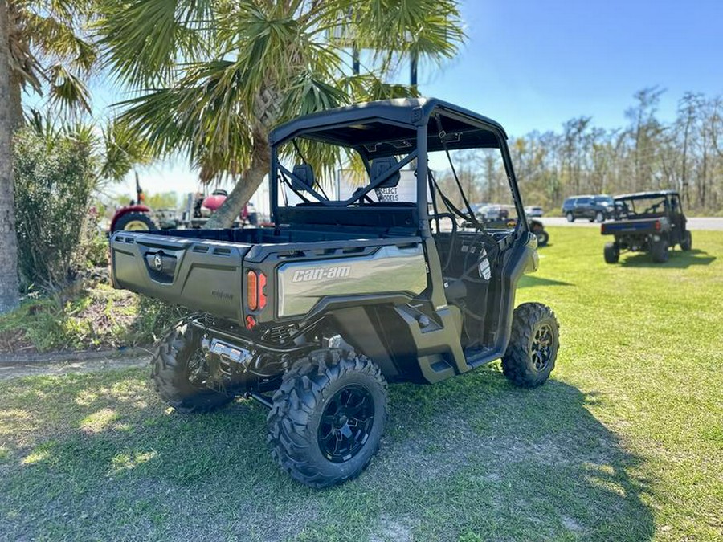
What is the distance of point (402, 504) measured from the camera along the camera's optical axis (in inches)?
93.5

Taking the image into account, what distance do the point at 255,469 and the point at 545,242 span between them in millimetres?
14928

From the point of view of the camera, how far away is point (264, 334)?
106 inches

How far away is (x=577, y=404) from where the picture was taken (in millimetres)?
3561

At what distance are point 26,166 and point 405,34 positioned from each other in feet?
15.5

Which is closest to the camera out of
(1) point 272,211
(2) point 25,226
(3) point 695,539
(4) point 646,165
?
(3) point 695,539

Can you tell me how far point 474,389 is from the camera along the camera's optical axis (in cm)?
382

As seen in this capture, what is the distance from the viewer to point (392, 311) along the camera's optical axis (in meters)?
2.69

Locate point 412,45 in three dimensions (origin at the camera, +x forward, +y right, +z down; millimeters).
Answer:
(6270, 648, -2866)

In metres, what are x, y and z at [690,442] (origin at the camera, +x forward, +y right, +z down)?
(2.97, 1.98, 1.03)

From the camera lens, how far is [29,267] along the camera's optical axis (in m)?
6.02

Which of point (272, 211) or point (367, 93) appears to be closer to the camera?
point (272, 211)

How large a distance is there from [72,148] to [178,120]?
171 centimetres

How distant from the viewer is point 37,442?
2951 millimetres

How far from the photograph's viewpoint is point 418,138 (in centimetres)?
267

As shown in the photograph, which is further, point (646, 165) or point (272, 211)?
point (646, 165)

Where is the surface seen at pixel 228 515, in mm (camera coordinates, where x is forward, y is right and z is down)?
(2281, -614, 1132)

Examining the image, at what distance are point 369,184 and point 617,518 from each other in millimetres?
2172

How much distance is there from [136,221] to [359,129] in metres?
7.25

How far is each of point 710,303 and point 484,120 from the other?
5.48m

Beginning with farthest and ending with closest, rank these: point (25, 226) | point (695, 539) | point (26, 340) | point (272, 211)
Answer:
1. point (25, 226)
2. point (26, 340)
3. point (272, 211)
4. point (695, 539)

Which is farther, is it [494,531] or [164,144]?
[164,144]

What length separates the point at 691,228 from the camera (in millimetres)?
20312
